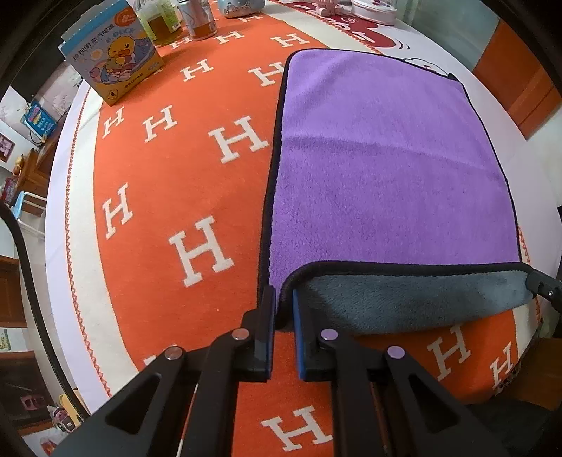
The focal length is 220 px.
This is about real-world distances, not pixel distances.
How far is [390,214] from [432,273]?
2.24 inches

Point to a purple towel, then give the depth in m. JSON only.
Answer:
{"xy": [382, 168], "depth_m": 0.162}

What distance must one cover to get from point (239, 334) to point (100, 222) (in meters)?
0.22

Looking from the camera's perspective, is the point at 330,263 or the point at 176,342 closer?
the point at 330,263

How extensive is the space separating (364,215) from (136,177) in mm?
226

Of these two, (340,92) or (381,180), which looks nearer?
(381,180)

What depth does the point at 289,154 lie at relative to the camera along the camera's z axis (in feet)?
0.56

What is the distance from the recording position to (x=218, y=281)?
15.8 centimetres

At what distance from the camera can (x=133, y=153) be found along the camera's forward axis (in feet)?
0.65

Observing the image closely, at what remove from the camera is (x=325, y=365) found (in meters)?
0.07

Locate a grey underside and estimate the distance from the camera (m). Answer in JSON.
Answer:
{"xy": [415, 299], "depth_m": 0.123}

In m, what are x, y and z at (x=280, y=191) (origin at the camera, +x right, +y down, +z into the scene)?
(0.001, -0.036, 0.164)

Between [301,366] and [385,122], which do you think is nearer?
[301,366]

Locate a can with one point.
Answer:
[200, 17]

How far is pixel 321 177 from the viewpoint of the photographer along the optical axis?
0.16m

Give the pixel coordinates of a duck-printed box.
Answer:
[112,56]

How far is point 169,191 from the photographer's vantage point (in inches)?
7.07

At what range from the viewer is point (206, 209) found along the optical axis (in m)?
0.17

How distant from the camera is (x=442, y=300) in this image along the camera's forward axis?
121 mm

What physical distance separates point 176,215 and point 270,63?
22.2cm

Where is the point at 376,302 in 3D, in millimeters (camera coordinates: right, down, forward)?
(61, 41, 125)

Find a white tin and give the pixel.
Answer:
(372, 11)
